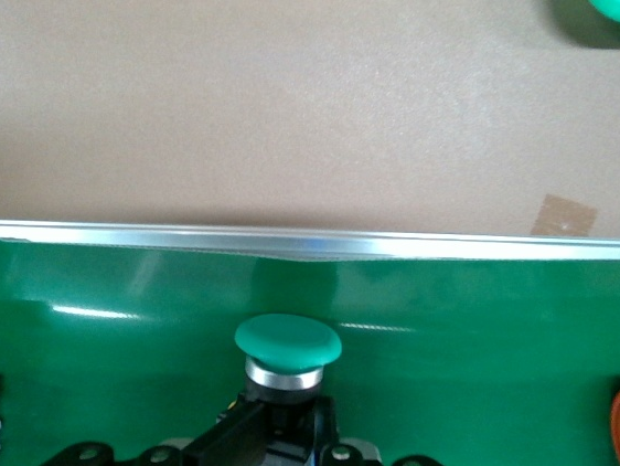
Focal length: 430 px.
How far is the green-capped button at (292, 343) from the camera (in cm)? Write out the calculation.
Physical size: about 4.2 cm
Edge pixels: (236, 343), (340, 343)
Size in pixels = 340 - 236 = 104 px
Depth = focal length * physical size / size in pixels = 430 * 4.2 / 104 = 17.4 cm
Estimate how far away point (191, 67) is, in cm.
20.9
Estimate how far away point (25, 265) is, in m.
0.19
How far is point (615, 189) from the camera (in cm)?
21.7
